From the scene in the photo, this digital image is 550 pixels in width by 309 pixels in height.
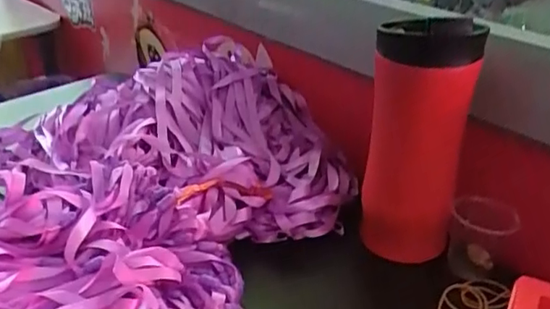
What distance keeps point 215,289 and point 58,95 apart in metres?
0.455

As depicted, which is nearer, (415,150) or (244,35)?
(415,150)

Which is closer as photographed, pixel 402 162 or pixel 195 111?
pixel 402 162

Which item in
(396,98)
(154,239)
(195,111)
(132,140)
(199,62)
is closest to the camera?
(396,98)

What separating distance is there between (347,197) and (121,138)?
216 millimetres

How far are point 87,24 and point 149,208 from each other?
94.9 centimetres

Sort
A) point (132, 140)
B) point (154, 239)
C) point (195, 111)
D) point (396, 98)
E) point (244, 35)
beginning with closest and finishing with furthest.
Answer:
point (396, 98) → point (154, 239) → point (132, 140) → point (195, 111) → point (244, 35)

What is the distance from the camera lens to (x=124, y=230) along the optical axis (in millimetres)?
448

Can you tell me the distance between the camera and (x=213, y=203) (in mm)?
475

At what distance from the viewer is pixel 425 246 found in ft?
1.551

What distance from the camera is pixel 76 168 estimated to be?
535 mm

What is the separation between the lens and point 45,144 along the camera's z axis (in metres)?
0.586

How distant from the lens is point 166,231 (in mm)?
444

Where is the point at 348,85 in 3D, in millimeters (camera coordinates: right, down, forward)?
(88, -83, 684)

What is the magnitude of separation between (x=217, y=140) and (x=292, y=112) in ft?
0.445

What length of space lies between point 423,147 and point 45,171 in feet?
1.120

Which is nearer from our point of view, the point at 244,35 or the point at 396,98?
the point at 396,98

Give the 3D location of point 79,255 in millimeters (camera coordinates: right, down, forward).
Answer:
(-146, 75, 421)

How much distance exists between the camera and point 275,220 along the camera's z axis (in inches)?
19.07

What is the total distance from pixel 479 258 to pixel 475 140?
0.315 feet

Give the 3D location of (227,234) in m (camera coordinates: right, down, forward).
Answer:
(-0.039, 0.067, 0.470)

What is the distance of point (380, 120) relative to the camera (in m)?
0.431

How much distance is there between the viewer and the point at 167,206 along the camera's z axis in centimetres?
45.1
